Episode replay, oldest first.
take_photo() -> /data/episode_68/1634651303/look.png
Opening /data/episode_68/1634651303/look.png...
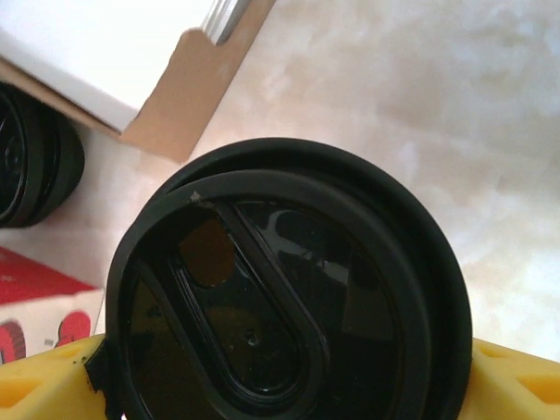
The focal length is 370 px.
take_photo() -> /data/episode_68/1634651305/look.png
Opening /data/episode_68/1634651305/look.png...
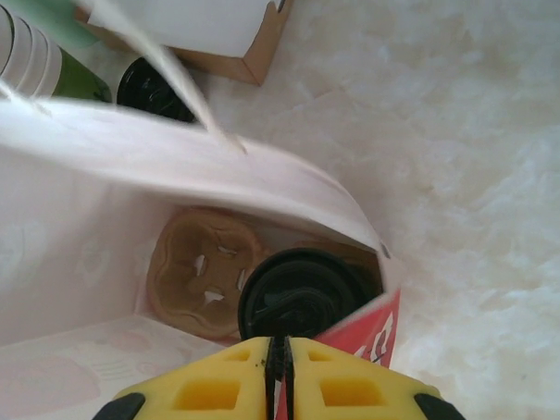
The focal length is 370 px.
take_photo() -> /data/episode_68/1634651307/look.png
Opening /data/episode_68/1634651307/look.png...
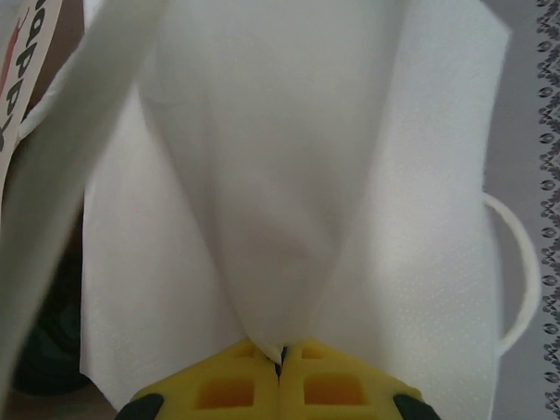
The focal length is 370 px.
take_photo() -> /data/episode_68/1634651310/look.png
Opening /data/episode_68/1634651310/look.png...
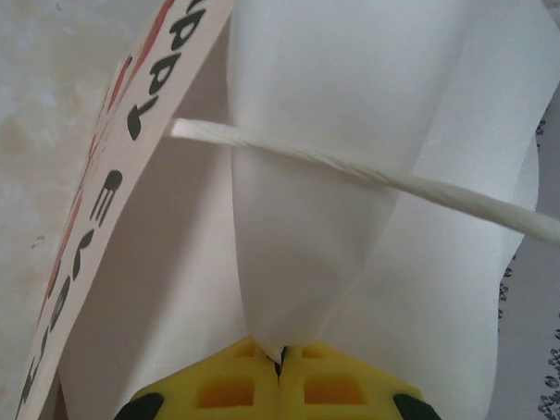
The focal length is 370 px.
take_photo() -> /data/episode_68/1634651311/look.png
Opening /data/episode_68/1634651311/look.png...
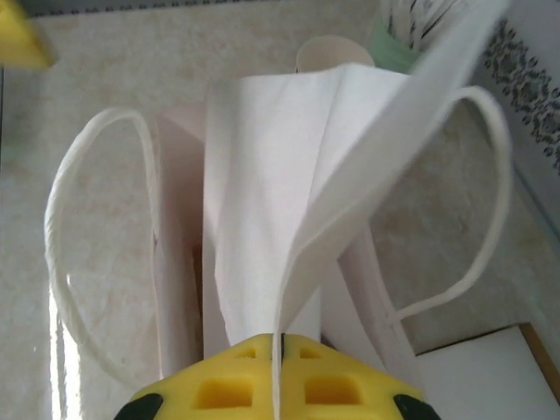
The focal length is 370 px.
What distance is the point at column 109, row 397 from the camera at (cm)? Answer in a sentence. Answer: From where the picture was taken, the point at column 109, row 397 is about 36.7 centimeters away.
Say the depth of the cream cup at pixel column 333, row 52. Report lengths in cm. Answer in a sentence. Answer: The cream cup at pixel column 333, row 52 is at a depth of 42.9 centimeters.
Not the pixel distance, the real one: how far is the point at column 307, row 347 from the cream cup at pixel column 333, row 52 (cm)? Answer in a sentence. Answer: Going straight from the point at column 307, row 347 to the cream cup at pixel column 333, row 52 covers 41.2 centimeters.
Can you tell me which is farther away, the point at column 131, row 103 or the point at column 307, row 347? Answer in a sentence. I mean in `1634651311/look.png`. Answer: Of the point at column 131, row 103 and the point at column 307, row 347, the one with the larger depth is the point at column 131, row 103.
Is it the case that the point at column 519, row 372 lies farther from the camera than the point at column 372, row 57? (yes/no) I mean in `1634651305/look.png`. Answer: No.
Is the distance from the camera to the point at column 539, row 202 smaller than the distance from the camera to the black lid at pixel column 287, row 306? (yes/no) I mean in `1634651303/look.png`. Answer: No.
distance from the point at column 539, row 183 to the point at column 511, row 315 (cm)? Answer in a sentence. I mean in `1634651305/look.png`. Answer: The distance from the point at column 539, row 183 to the point at column 511, row 315 is 11.6 centimeters.
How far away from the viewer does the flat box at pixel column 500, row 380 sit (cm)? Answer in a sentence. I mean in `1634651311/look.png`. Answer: Along the camera's viewing axis, the flat box at pixel column 500, row 380 is 41.7 centimeters out.
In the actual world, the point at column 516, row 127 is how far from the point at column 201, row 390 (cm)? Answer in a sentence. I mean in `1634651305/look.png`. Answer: Measured in 3D, the distance from the point at column 516, row 127 to the point at column 201, row 390 is 35.6 centimeters.
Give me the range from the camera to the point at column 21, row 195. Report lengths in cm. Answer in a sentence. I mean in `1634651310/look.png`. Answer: The distance between the lens and the point at column 21, row 195 is 27.4 centimeters.
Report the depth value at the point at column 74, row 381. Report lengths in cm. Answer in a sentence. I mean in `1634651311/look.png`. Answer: The image puts the point at column 74, row 381 at a depth of 36.9 centimeters.
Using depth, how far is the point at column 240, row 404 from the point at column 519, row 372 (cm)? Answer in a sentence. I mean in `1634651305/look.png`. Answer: A straight line from the point at column 240, row 404 to the point at column 519, row 372 would be 33.8 centimeters long.
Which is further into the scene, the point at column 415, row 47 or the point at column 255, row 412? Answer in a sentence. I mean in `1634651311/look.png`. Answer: In terms of distance to the camera, between the point at column 415, row 47 and the point at column 255, row 412 the larger belongs to the point at column 415, row 47.
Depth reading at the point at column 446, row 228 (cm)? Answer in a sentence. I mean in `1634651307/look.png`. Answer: In camera coordinates, the point at column 446, row 228 has a depth of 10.7 centimeters.
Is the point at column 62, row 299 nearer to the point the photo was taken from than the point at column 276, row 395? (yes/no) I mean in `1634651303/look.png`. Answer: No.
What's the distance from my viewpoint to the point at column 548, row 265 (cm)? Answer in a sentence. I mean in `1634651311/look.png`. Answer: Measured from the camera, the point at column 548, row 265 is 49.7 centimeters away.
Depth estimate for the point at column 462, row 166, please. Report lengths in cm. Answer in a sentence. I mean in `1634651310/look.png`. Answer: In camera coordinates, the point at column 462, row 166 has a depth of 11.2 centimeters.
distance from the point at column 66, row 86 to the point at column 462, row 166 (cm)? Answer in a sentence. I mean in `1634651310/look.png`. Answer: A straight line from the point at column 66, row 86 to the point at column 462, row 166 would be 29.3 centimeters long.
